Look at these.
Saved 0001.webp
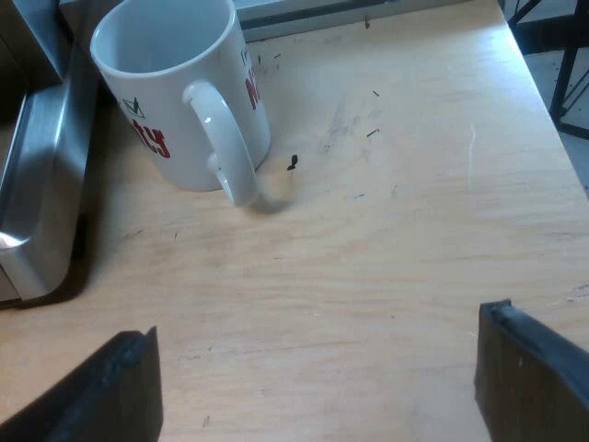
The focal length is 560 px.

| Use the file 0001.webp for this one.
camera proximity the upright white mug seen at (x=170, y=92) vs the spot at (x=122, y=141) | The upright white mug seen at (x=170, y=92). |
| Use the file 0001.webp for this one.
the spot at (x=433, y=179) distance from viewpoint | 33.7 centimeters. |
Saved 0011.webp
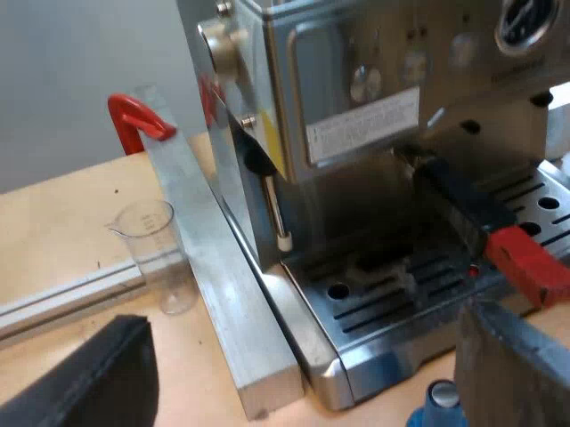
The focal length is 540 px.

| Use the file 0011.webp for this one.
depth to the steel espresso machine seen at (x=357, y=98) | 28.3 centimeters. |
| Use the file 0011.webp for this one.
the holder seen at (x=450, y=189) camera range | 32.6 centimeters. |
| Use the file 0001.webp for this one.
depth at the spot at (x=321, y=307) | 29.9 centimeters. |
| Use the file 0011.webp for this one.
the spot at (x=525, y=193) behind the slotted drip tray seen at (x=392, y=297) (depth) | 7.8 centimeters. |
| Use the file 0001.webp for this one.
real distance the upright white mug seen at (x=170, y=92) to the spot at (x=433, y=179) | 15.9 centimeters. |
